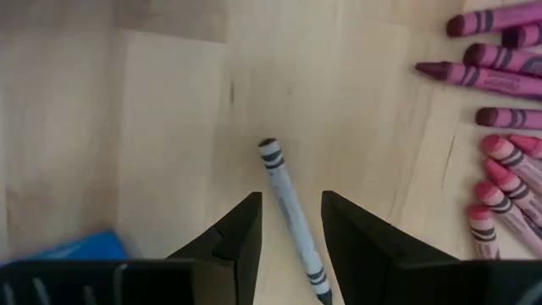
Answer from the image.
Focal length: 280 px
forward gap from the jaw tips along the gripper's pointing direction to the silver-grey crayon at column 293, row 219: 13 mm
